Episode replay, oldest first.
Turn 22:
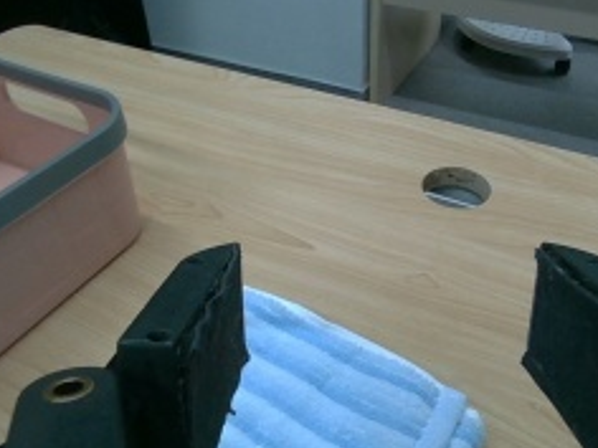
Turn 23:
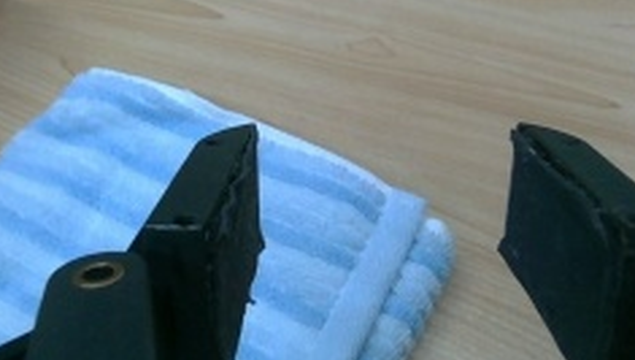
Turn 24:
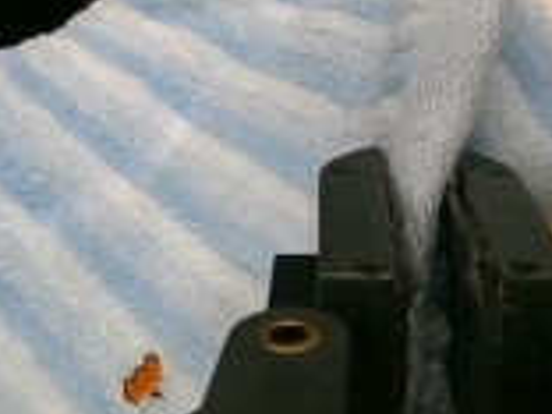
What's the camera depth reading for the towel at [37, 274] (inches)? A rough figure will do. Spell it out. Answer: Six inches
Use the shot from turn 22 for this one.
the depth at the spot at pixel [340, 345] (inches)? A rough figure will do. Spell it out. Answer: Eleven inches
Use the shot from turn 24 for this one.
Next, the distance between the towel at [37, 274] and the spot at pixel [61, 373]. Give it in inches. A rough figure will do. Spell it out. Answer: One inch
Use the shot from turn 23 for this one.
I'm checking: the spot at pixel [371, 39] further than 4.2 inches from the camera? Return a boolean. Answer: True
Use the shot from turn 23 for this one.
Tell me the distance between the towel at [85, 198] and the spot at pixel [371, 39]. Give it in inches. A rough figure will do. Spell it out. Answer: Five inches
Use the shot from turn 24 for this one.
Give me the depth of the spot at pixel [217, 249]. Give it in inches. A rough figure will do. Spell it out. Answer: Six inches
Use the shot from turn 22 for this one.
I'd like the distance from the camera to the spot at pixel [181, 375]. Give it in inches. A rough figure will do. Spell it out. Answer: Three inches
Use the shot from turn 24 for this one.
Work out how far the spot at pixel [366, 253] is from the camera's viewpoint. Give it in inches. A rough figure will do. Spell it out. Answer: Three inches
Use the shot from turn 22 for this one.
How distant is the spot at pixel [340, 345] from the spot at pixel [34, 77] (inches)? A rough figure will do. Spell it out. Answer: Ten inches
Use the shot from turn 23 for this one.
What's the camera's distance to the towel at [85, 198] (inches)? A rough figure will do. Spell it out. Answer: Eight inches
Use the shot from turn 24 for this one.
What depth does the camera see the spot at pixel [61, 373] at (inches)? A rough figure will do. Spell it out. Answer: Five inches
